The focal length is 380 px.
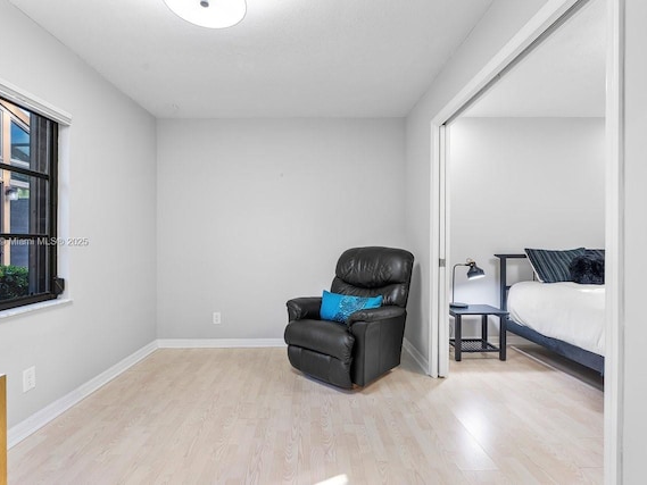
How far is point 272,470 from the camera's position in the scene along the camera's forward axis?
6.33ft

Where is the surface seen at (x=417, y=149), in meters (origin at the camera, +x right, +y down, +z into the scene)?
(0.92, -0.91, 3.80)

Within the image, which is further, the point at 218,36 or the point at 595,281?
the point at 595,281

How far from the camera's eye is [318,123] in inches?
166

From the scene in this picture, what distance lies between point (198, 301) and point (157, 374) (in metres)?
1.00

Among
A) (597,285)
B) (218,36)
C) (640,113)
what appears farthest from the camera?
(597,285)

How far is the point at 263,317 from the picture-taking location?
165 inches

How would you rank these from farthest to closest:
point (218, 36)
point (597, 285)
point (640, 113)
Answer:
point (597, 285), point (218, 36), point (640, 113)

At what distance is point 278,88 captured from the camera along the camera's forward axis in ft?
11.1

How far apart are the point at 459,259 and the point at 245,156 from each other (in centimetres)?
267

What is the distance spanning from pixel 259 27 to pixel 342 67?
0.81 meters

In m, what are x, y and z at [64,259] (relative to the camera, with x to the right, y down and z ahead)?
(-1.85, 0.12, 2.67)

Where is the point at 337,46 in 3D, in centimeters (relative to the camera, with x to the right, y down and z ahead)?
(9, -136, 267)

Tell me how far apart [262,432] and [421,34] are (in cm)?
272

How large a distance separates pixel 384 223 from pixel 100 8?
308cm

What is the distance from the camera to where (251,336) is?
13.7 feet

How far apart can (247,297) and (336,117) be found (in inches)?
86.3

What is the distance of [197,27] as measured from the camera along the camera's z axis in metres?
2.41

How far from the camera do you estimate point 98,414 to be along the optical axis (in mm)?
2519

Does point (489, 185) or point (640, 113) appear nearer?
point (640, 113)

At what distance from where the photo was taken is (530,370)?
3.54 metres

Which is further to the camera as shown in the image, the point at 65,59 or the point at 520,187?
the point at 520,187

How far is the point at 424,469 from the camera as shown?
1965mm
